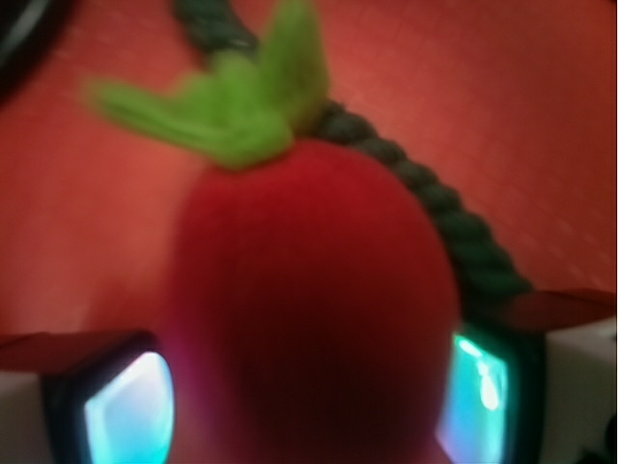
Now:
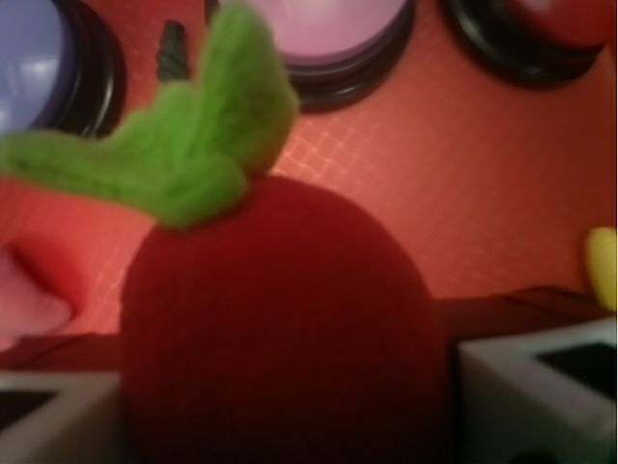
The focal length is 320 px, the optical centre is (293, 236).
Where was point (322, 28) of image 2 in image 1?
out of view
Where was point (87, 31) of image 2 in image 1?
out of view
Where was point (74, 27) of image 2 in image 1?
out of view
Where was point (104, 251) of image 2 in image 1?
[69, 262]
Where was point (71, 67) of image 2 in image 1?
out of view
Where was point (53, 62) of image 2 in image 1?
out of view
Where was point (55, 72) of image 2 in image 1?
out of view
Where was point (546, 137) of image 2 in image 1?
out of view
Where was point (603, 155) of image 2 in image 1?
out of view
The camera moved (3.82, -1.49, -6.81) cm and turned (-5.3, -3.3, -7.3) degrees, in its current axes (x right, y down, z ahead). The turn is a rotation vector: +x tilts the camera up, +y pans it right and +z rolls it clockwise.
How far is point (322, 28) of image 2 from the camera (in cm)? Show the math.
In image 1: out of view, so can't triangulate
Depth by eye ≈ 10.7 cm
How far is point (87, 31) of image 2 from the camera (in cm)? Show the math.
In image 1: out of view, so can't triangulate
Depth by eye ≈ 12.6 cm
